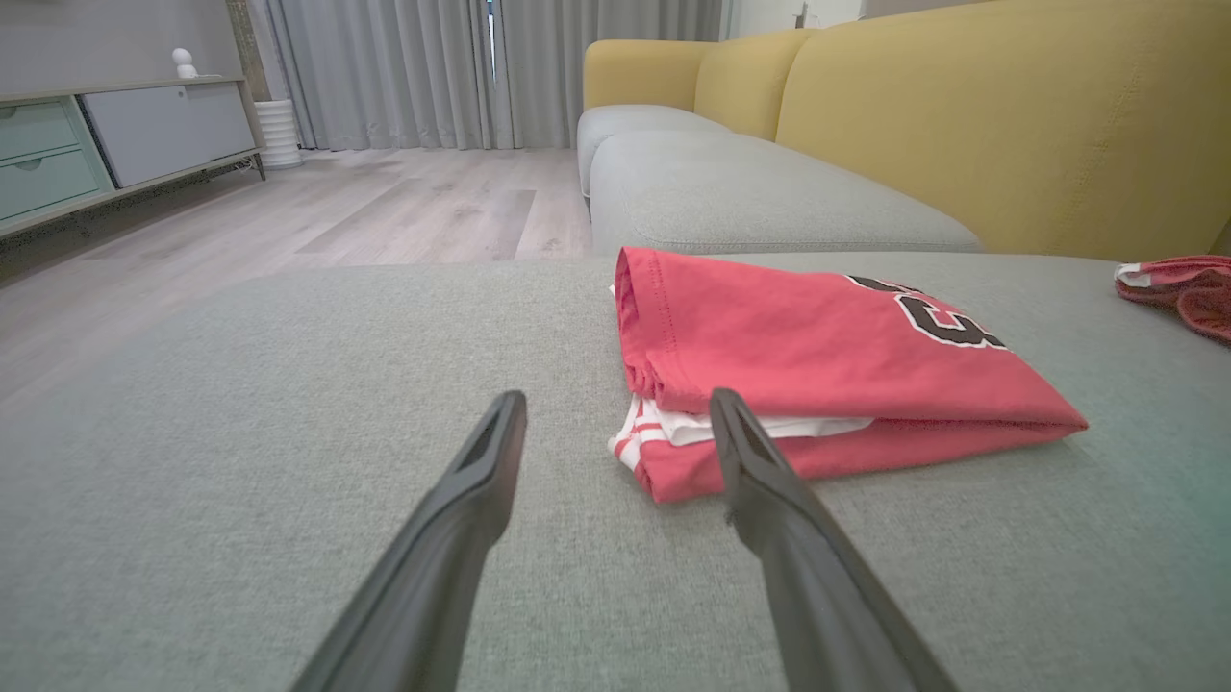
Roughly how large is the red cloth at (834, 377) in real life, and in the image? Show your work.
Actual size ≈ 22.0 cm
Opposite edges: (622, 349), (1073, 409)
Size in pixels = √((1073 - 622)² + (409 - 349)²) = 455 px
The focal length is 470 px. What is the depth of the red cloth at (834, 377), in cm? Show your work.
Distance = focal length · actual size / size in pixels = 470 · 22.0 / 455 = 22.7 cm
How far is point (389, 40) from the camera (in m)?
3.06
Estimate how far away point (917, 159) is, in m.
0.89
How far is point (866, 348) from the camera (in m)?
0.23
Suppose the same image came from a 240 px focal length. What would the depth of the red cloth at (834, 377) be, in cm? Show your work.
Distance = focal length · actual size / size in pixels = 240 · 22.0 / 455 = 11.6 cm
